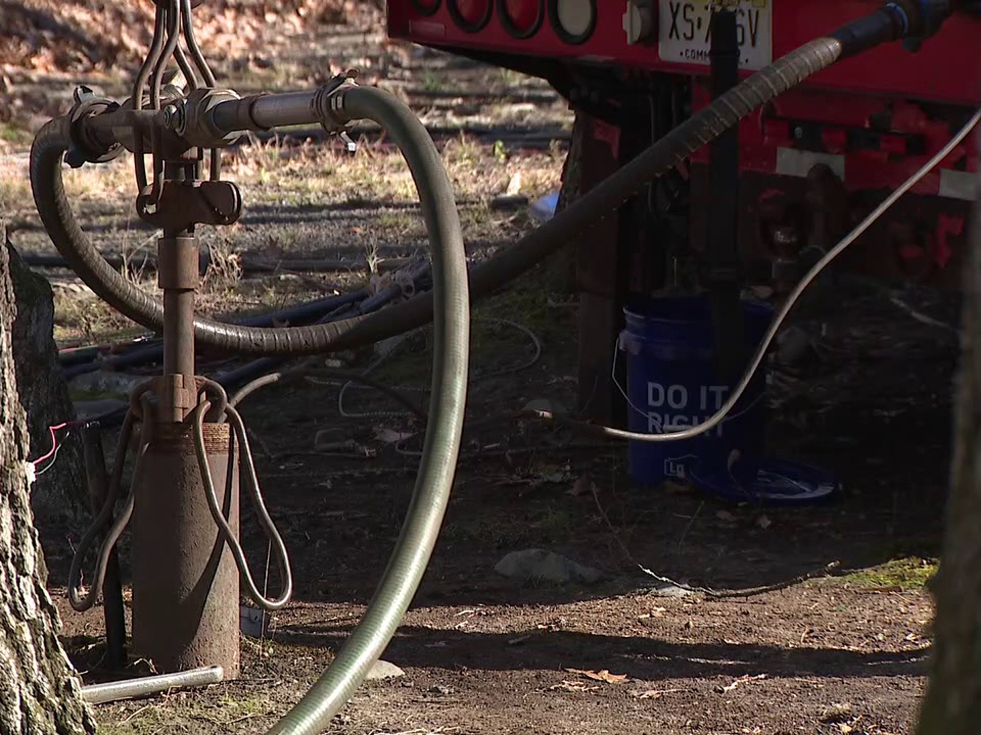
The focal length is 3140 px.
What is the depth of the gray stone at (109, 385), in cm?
1176.6
